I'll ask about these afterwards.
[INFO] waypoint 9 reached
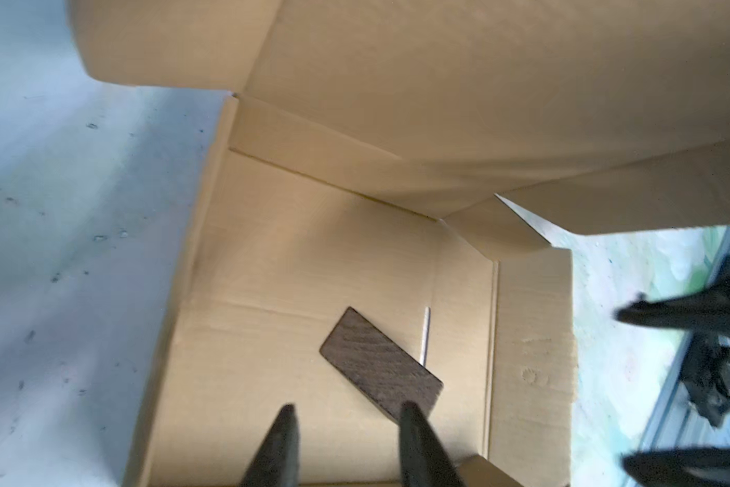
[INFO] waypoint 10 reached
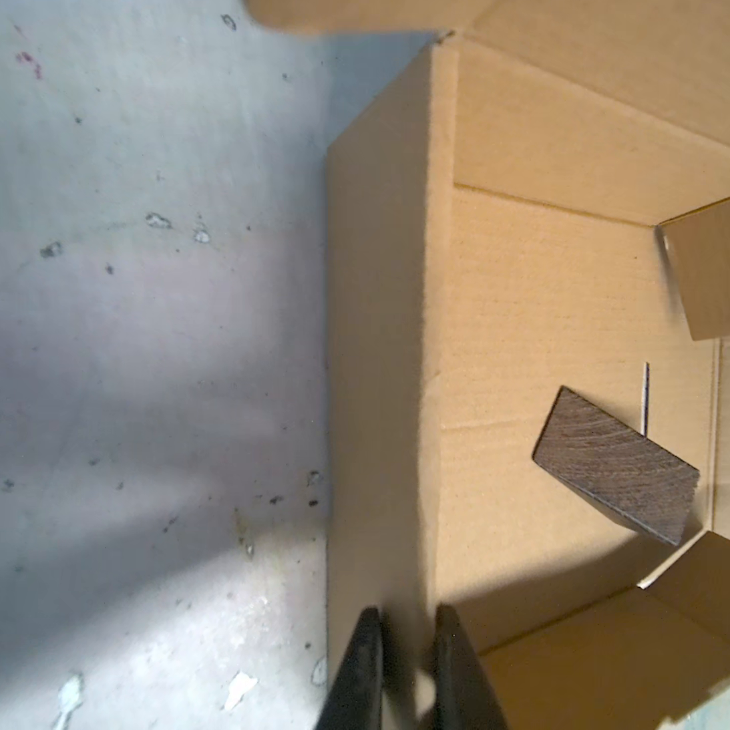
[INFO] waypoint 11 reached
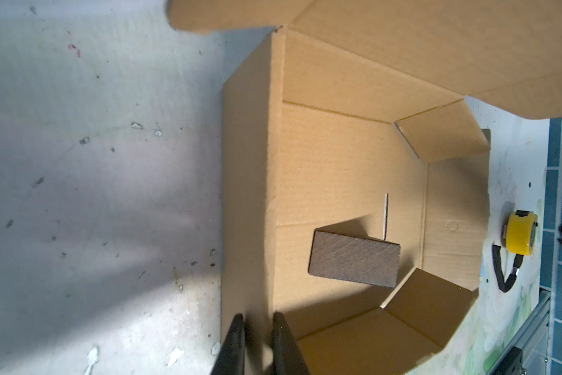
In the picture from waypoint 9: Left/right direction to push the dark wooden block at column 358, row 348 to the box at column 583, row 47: right.
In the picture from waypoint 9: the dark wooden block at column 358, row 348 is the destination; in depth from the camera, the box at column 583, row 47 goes farther
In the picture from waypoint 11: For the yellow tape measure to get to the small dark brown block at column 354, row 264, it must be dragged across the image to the left.
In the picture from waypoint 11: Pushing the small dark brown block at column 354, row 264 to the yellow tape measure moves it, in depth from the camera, farther
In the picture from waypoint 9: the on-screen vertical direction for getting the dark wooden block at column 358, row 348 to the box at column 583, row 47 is up
